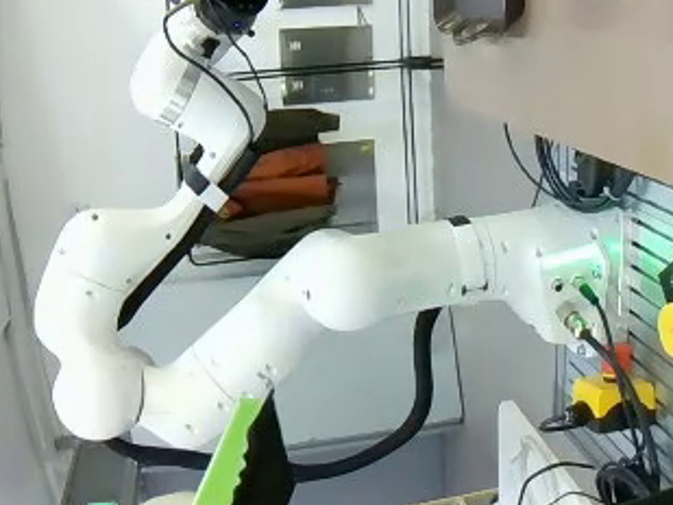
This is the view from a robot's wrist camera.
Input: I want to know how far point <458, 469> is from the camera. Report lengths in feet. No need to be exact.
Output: 15 ft
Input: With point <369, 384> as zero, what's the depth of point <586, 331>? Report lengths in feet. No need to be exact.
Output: -12 ft
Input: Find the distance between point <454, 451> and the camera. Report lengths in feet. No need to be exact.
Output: 16 ft
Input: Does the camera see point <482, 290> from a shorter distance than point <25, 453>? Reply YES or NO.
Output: YES
